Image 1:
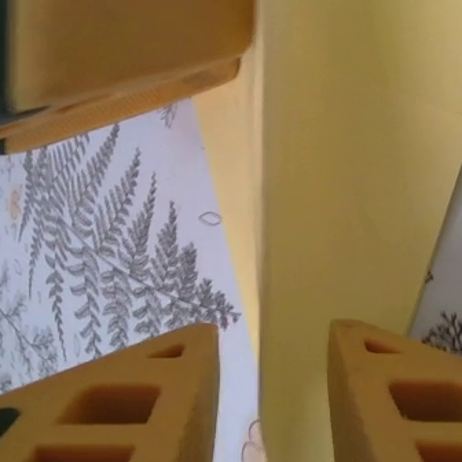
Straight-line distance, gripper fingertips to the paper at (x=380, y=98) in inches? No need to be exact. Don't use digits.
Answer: two inches
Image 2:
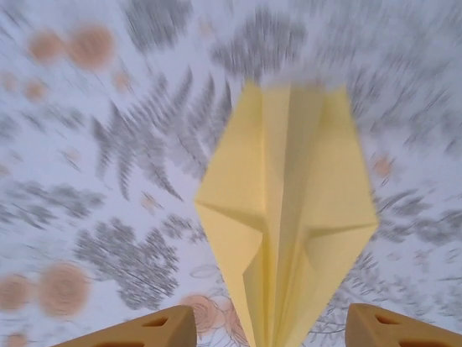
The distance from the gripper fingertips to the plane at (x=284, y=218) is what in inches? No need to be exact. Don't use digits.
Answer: five inches
